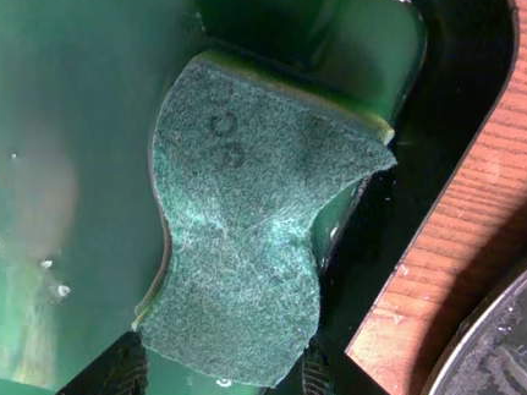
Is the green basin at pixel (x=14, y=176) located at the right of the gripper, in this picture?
no
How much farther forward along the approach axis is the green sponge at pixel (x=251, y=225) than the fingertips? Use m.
0.044 meters
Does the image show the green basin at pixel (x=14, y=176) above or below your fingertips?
above
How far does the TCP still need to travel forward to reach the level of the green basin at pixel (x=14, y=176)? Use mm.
75 millimeters
